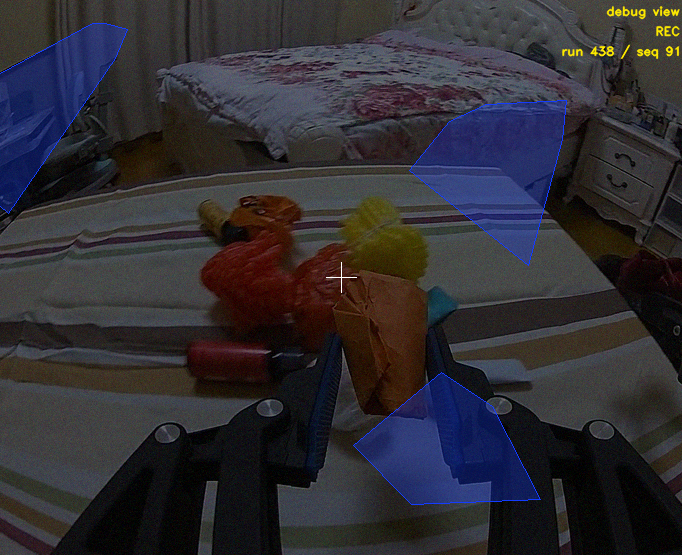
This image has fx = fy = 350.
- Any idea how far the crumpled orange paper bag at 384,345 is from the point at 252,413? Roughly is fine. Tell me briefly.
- ~5 cm
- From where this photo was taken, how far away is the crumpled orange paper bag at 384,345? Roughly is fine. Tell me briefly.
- Looks like 11 cm.
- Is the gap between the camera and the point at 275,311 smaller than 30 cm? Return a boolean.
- true
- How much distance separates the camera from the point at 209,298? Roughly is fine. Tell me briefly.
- Roughly 25 cm.
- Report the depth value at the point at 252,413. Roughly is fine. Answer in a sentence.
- The point at 252,413 sits about 8 cm away.
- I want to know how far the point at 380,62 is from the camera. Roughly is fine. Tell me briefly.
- Around 121 cm.
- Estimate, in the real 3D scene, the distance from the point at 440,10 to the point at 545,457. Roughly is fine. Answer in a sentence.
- My estimate is 288 cm.
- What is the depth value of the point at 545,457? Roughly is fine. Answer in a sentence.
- I'd say 6 cm.
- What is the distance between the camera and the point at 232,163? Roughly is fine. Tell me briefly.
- About 90 cm from the camera.
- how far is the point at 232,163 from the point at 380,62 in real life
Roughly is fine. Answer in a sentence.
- I get 78 cm.
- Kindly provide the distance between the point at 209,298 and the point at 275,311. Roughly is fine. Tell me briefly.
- Around 8 cm, point to point.
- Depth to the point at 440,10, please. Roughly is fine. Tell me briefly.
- Roughly 196 cm.
